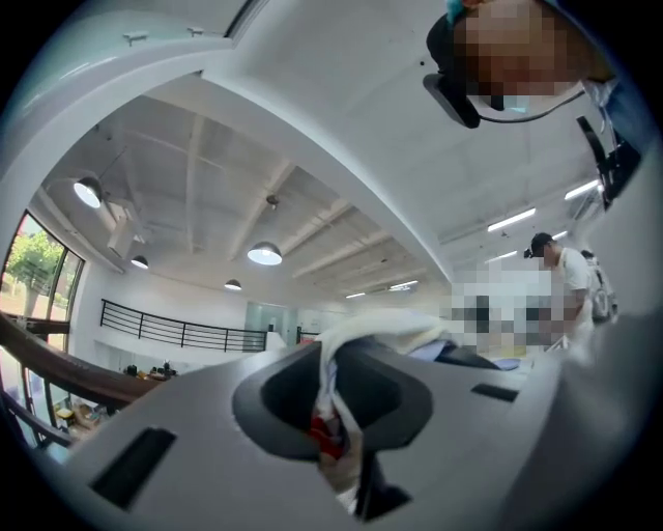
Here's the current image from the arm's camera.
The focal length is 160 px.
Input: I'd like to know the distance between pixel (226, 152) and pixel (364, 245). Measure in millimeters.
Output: roughly 3930 millimeters
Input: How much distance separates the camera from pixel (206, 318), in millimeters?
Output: Approximately 4402 millimeters.
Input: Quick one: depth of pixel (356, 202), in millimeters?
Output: 1233 millimeters, roughly.
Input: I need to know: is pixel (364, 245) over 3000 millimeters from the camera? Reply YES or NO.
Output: YES
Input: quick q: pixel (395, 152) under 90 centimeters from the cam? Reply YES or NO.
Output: NO
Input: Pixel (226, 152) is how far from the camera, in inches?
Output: 75.9 inches from the camera.
